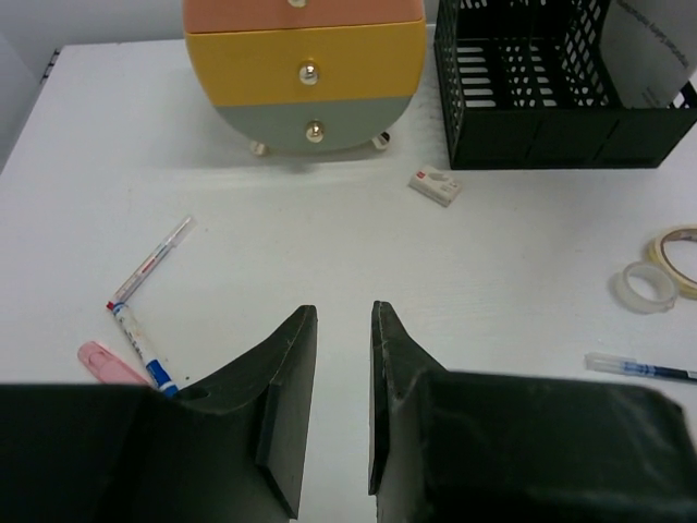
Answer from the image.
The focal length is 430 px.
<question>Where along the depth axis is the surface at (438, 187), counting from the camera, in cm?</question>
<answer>Approx. 48.5 centimetres.</answer>
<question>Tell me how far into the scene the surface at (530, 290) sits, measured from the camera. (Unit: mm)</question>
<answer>Approx. 435 millimetres.</answer>
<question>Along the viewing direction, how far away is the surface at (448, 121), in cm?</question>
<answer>Approx. 53.0 centimetres.</answer>
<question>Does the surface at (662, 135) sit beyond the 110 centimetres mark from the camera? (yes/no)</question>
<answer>No.</answer>
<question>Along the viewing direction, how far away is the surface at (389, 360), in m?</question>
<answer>Approx. 0.094 metres.</answer>
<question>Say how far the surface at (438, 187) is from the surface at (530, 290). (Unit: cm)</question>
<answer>Approx. 15.1 centimetres.</answer>
